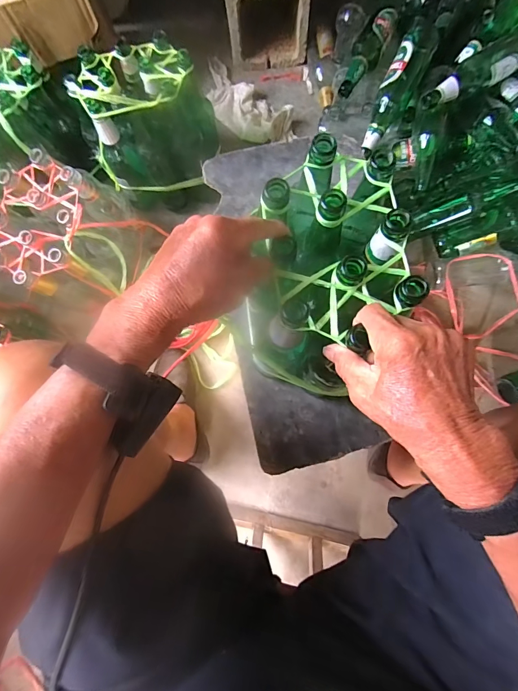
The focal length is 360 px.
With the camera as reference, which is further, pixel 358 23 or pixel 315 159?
pixel 358 23

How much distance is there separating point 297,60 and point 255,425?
937 mm

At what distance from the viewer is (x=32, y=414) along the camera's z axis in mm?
235

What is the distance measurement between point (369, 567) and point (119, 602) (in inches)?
10.23

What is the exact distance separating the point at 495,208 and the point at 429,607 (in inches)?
30.94

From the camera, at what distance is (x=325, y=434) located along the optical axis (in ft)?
1.86

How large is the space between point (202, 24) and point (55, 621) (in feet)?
4.36

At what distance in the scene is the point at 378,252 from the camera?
38.3cm

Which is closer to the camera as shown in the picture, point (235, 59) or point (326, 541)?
point (326, 541)

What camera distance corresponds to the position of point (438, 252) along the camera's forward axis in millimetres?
820

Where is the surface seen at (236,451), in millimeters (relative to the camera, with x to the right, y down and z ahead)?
(-49, 234, 796)

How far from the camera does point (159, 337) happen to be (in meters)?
0.27

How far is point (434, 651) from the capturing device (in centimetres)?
32.7

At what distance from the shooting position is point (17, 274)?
603 mm

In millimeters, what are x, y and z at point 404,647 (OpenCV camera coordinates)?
(134, 278, 333)

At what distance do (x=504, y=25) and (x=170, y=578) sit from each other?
1152 millimetres

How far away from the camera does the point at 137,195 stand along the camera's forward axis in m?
0.83

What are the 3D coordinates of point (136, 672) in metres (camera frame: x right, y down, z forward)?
(-0.101, 0.268, 0.296)

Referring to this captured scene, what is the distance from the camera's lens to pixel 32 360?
11.46 inches

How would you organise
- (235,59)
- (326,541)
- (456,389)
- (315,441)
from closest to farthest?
(456,389), (315,441), (326,541), (235,59)

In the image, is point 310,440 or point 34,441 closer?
point 34,441

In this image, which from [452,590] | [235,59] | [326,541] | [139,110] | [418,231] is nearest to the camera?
[452,590]

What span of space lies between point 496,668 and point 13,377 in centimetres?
47.0
